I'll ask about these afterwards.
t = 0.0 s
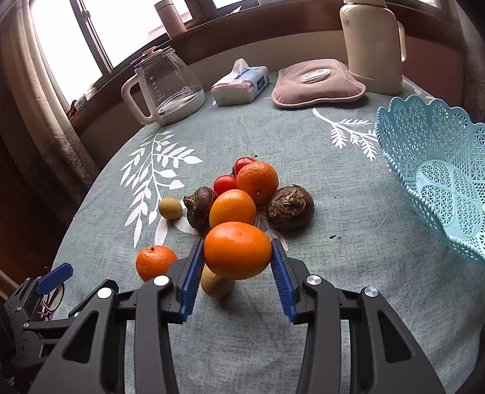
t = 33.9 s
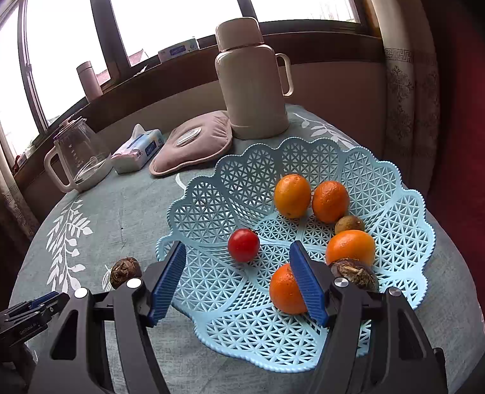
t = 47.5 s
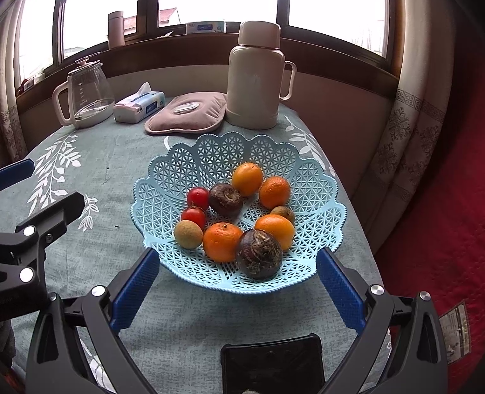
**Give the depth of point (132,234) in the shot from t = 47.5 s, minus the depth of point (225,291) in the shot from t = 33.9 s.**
5.8 cm

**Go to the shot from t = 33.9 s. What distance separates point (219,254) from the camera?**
around 17.3 cm

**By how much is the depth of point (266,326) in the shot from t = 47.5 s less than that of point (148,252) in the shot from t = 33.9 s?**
7.0 cm

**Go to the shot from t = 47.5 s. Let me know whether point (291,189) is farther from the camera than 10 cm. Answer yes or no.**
yes

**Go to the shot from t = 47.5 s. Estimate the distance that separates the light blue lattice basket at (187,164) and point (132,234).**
around 11.3 cm

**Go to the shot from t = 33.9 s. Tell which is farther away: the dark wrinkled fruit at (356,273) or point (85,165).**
point (85,165)

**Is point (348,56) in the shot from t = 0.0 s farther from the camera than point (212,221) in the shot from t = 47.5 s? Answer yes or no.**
yes

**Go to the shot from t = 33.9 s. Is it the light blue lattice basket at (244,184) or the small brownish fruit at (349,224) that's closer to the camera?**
the small brownish fruit

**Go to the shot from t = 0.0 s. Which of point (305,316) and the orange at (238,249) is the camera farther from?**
the orange at (238,249)

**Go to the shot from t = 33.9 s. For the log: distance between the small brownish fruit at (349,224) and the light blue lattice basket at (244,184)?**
around 12.0 cm

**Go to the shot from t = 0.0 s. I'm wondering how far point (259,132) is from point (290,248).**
around 18.6 cm

